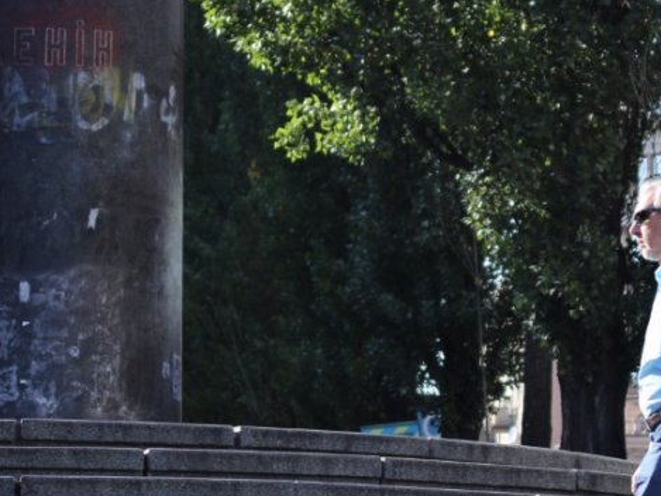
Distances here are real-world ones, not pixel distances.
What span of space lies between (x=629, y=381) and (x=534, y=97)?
321cm

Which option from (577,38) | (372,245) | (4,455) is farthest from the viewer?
(372,245)

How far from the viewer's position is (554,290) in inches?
1010

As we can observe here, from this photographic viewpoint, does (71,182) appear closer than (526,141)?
Yes

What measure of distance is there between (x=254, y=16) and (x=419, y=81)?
2.75 metres

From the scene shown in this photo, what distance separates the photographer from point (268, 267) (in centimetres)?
3651

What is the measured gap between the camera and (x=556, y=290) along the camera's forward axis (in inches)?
1010

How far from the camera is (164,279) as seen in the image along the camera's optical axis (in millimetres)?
14091

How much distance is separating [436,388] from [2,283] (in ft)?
65.5

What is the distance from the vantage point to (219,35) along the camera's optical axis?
29.1 m

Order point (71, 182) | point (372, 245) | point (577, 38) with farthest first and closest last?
point (372, 245) → point (577, 38) → point (71, 182)

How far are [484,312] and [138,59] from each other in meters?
18.3

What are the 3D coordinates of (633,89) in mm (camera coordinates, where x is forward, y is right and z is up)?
(25617, 3064, 1605)

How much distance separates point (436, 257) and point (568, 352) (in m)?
5.87

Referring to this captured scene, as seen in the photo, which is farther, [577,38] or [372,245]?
[372,245]

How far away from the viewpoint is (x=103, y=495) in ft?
36.4

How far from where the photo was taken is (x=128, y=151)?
13914 mm

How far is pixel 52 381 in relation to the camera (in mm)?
13589

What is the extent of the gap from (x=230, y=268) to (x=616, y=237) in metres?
12.2

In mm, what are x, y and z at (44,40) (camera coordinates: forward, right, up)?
(13724, -1534, 1116)

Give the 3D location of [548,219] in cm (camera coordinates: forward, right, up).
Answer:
(2587, 223, 30)

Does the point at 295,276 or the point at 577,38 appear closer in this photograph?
the point at 577,38

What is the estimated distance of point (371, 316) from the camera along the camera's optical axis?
1290 inches
